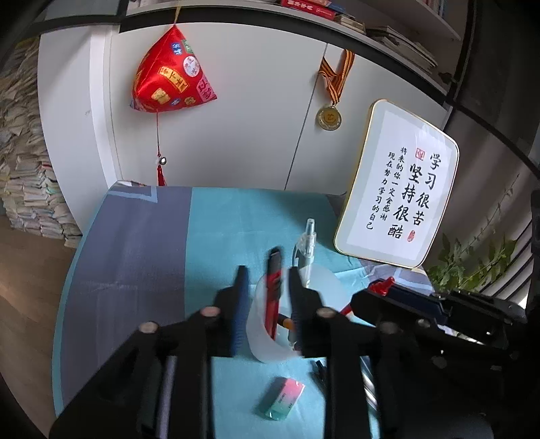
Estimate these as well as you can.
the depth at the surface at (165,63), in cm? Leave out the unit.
24.1

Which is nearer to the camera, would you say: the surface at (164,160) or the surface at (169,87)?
surface at (169,87)

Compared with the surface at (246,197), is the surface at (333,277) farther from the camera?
No

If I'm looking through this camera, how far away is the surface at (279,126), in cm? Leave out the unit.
48.6

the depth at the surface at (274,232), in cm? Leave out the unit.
30.6

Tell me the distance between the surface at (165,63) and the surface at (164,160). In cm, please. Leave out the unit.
20.7

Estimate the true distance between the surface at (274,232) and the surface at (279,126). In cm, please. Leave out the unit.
31.2

